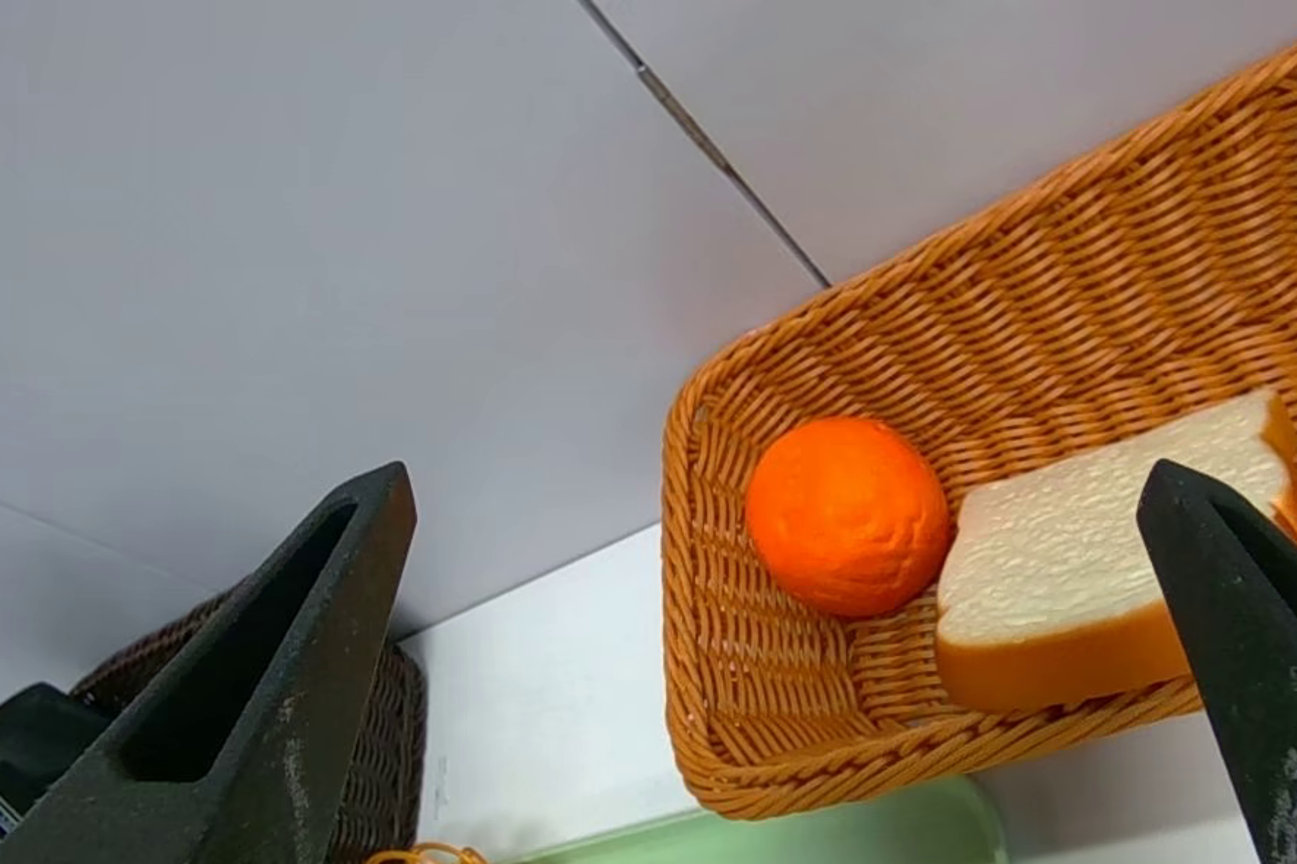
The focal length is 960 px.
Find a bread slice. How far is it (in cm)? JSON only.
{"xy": [1057, 634], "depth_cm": 24.2}
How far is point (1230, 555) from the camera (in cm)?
10.4
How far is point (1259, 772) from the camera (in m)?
0.097
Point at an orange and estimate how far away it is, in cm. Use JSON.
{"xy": [842, 503], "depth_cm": 33.9}
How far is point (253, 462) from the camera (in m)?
0.467
